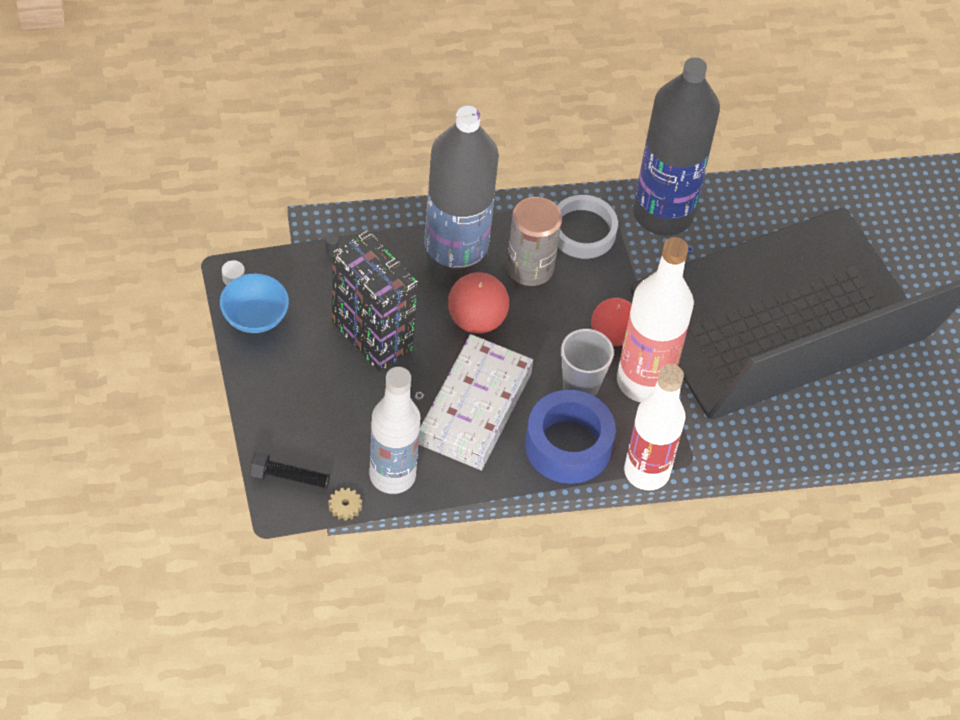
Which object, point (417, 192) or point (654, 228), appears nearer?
point (654, 228)

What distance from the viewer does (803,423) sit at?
2.95 metres

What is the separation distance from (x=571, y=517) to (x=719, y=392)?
30.18 inches

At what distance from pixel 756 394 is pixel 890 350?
0.23 m

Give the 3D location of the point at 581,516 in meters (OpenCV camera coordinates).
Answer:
(0.168, 0.259, 3.675)

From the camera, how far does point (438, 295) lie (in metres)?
3.03

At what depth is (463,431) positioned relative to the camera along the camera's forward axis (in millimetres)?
2870

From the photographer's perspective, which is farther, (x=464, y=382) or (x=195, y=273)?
(x=195, y=273)

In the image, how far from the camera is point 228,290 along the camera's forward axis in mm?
2978

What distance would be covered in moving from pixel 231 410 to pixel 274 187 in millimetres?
1160

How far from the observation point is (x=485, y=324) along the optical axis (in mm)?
2953

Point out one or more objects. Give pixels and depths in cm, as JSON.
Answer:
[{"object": "bottle", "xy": [395, 435], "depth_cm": 273.7}]

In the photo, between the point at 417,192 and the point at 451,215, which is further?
the point at 417,192

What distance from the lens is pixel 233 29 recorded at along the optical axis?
13.782ft

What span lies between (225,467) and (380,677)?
457 mm

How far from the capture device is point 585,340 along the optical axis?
292.1cm

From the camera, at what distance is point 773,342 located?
9.863 feet

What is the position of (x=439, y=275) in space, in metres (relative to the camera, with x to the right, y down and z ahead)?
(-0.055, -0.115, 3.031)
